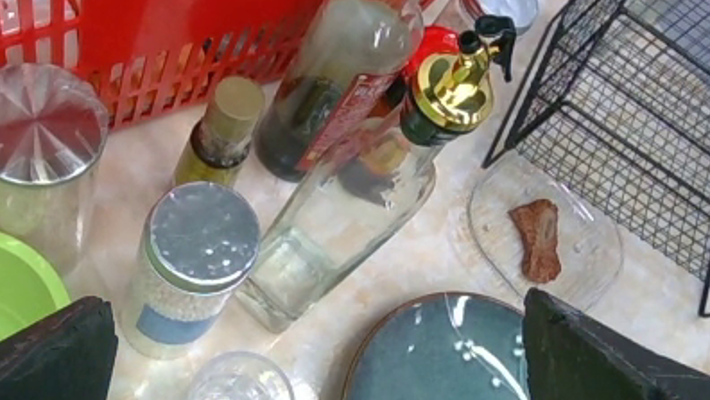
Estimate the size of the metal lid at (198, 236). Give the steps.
Actual size: about 5.7 cm
Edge pixels: (144, 236), (259, 236)
Size in the image = 259 - 144 = 115 px
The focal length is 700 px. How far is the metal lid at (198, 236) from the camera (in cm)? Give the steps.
Distance = focal length * actual size / size in the image = 700 * 5.7 / 115 = 34.7 cm
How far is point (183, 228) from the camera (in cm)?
34.4
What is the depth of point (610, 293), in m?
0.611
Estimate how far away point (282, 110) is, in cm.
49.8
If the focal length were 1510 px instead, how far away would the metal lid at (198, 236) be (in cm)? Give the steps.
Distance = focal length * actual size / size in the image = 1510 * 5.7 / 115 = 74.8 cm
